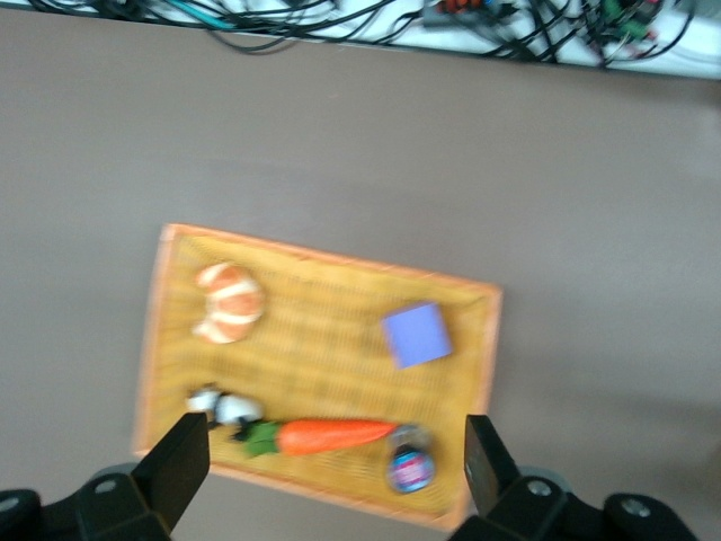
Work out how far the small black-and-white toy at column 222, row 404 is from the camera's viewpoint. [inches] 21.5 inches
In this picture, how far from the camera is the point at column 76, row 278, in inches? 23.1 inches
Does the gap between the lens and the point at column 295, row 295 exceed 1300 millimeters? no
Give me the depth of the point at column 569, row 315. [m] 0.544 meters
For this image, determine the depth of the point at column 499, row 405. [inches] 21.7 inches
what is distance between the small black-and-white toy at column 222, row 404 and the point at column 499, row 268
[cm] 38.7 centimeters
